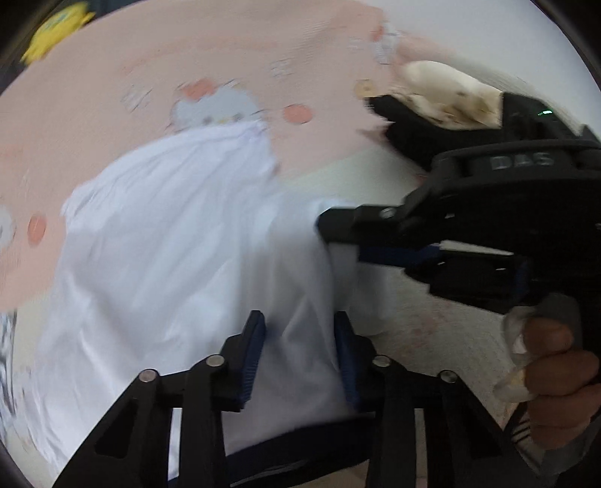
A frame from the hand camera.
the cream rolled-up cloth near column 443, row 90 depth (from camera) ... 208 mm
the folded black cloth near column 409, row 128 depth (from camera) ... 262 mm
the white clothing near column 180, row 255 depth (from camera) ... 192 mm
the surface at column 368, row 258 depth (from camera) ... 118 mm
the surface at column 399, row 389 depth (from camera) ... 62 mm
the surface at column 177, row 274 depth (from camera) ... 178 mm
